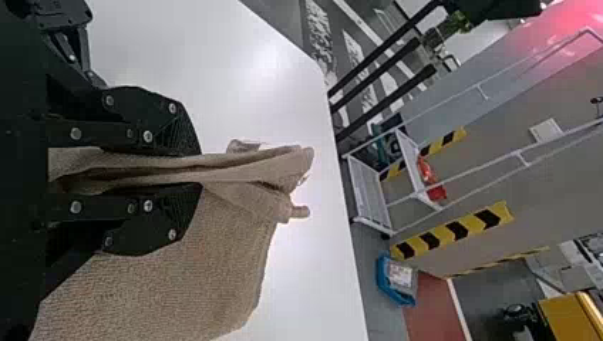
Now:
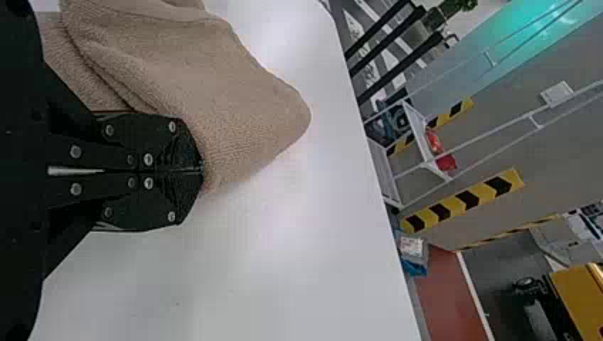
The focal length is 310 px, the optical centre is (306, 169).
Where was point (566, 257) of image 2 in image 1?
[559, 281]
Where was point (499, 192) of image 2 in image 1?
[488, 225]
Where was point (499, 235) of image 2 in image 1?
[490, 264]
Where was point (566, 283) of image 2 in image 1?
[555, 311]
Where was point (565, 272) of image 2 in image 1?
[553, 300]
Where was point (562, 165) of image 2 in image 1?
[549, 202]
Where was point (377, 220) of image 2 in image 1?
[348, 299]
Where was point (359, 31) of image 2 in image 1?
[357, 53]
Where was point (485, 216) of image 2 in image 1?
[474, 246]
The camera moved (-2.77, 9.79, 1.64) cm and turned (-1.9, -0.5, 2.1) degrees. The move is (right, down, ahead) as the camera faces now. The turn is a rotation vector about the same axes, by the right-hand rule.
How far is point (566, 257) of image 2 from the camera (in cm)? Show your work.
Same point in image 1: (559, 281)
Lens distortion: small
With the camera's turn undone = (559, 281) rotated by (1.9, 0.5, -2.1) degrees = (564, 261)
Parallax in y = 261 - 257 = 4 px, too small to triangulate
Depth ≈ 591.6 cm
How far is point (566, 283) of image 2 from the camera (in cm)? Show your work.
Same point in image 1: (555, 311)
Lens distortion: small
With the camera's turn undone = (555, 311) rotated by (1.9, 0.5, -2.1) degrees = (561, 291)
Parallax in y = 291 - 283 = 8 px, too small to triangulate
Depth ≈ 300.7 cm
